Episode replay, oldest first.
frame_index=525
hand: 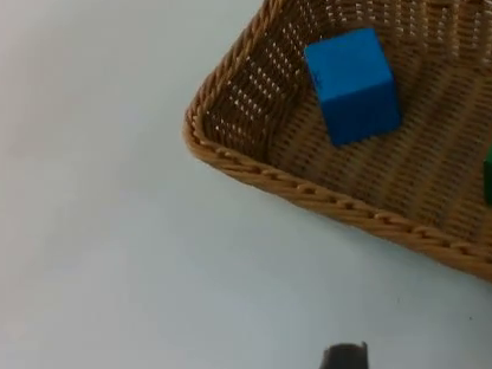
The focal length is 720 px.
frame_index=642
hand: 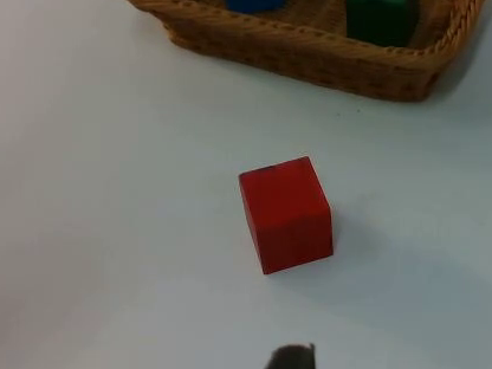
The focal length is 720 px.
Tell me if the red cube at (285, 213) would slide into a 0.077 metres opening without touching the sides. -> yes
